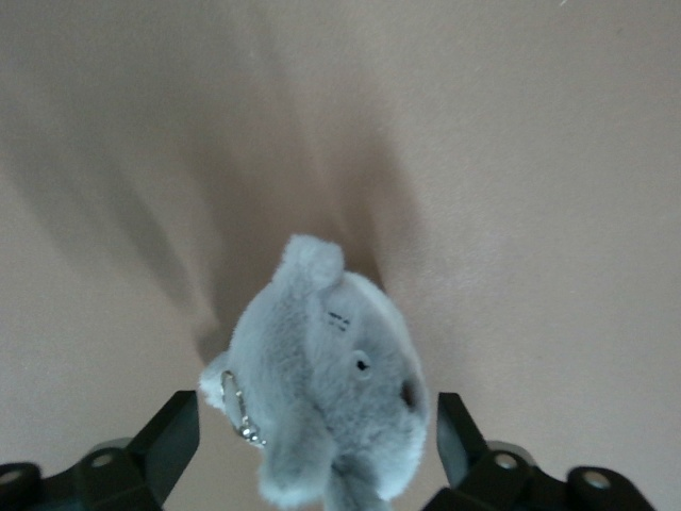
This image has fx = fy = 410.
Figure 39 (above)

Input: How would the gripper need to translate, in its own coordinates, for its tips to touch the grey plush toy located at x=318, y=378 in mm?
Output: 2 to the right, 28 up, 33 back
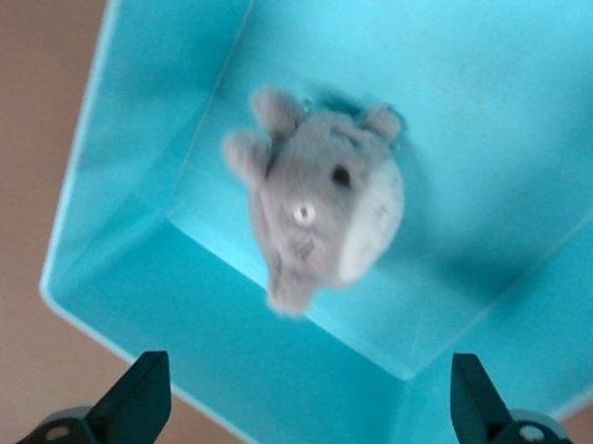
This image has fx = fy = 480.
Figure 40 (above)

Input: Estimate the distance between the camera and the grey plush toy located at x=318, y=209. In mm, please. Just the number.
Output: 221
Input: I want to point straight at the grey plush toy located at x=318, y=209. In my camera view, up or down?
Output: up
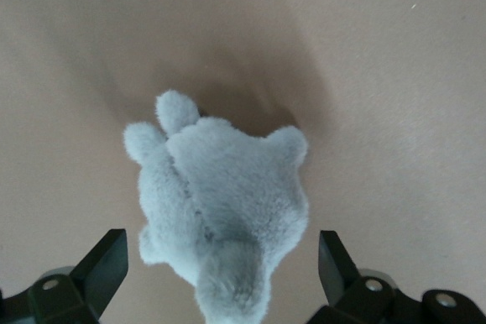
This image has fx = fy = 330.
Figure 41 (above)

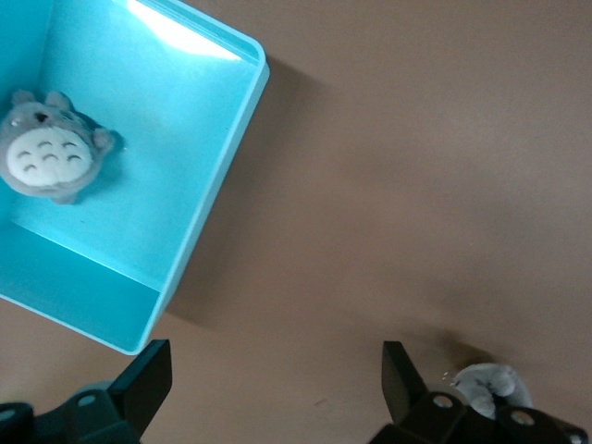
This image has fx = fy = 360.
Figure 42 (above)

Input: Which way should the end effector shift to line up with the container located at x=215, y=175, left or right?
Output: left
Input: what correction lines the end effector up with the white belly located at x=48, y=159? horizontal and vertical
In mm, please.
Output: 226 to the left, 109 up
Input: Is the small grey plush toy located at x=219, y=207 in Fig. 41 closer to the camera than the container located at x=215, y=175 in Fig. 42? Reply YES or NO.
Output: YES.
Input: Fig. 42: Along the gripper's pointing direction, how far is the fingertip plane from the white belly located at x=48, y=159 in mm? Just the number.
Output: 180
